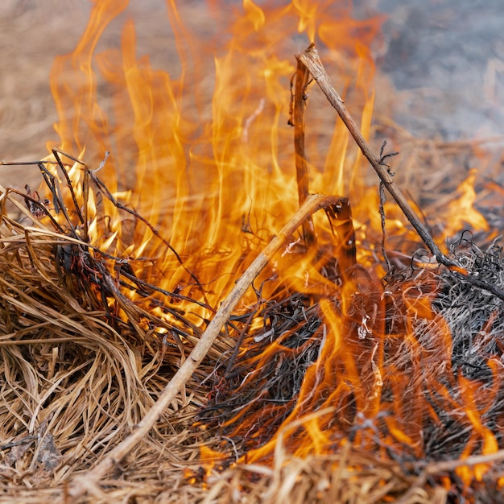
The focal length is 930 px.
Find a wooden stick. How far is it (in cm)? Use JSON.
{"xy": [199, 349], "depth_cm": 68.2}
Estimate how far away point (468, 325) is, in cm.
73.1
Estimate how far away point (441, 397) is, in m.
0.663
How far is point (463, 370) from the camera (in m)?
0.696
